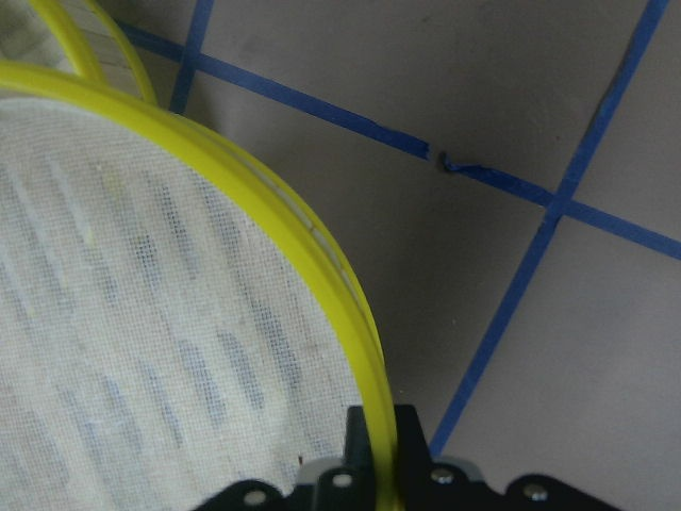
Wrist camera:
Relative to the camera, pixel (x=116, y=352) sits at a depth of 15.9cm.
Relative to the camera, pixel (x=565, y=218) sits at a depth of 29.2cm.
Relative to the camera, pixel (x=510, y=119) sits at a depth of 28.2cm.
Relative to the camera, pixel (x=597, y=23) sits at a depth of 26.6cm.
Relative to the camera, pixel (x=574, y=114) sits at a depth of 27.8cm.
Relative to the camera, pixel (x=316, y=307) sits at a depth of 15.5cm.
